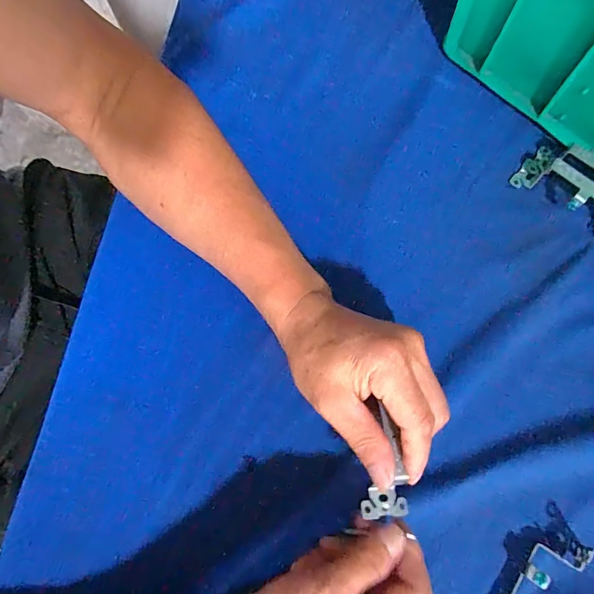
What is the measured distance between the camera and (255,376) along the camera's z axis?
0.326 m

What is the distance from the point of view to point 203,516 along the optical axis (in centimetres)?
29.4

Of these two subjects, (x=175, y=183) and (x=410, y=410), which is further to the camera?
(x=175, y=183)

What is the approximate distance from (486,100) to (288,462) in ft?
1.203

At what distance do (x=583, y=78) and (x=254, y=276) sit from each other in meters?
0.305

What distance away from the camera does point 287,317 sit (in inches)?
10.78

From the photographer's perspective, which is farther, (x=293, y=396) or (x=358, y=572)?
(x=293, y=396)

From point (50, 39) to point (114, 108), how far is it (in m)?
0.046

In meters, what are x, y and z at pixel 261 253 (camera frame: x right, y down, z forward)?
(-0.024, -0.028, 0.282)

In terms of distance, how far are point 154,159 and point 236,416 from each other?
20.1cm

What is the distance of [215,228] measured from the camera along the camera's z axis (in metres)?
0.292

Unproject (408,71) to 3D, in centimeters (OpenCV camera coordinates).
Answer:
(11.0, -21.8, 40.5)

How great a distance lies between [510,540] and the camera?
276 mm

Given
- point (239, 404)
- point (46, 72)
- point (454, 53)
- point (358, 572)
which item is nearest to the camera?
point (358, 572)

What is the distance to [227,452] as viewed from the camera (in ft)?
1.030

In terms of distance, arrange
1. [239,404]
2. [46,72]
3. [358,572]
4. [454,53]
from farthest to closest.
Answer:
[454,53], [239,404], [46,72], [358,572]

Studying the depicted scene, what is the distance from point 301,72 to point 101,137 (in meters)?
0.234

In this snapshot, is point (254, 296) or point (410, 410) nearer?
point (410, 410)

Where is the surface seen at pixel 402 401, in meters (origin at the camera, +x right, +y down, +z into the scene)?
(0.060, 0.060, 0.221)

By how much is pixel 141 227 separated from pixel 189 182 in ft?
0.231

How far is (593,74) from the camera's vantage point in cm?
31.1

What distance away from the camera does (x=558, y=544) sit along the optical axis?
0.897ft

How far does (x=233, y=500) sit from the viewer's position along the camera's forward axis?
0.976 feet
